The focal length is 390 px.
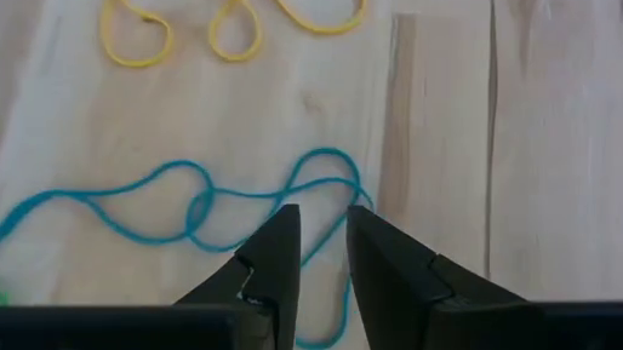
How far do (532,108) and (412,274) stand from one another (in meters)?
0.14

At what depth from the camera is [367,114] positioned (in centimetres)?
17.3

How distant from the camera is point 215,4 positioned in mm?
187

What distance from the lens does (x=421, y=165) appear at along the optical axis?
168mm

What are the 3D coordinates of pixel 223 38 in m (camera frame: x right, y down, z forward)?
(-0.042, -0.065, 0.183)

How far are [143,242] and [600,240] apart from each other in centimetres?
18.5

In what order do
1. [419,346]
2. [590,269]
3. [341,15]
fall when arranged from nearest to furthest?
[419,346]
[590,269]
[341,15]

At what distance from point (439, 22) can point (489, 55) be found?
2.6 centimetres

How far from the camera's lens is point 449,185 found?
16.6 cm

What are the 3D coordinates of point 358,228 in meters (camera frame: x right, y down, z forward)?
(0.011, 0.012, 0.092)

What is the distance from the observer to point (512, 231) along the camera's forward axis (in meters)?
0.16

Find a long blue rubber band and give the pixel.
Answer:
(193,212)

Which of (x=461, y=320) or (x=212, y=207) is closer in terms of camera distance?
(x=461, y=320)

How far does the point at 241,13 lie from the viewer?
18.5 cm

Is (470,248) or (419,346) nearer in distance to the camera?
(419,346)

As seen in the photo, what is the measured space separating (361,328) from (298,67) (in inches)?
4.50

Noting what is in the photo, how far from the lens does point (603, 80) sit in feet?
0.56

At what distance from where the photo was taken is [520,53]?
0.574ft
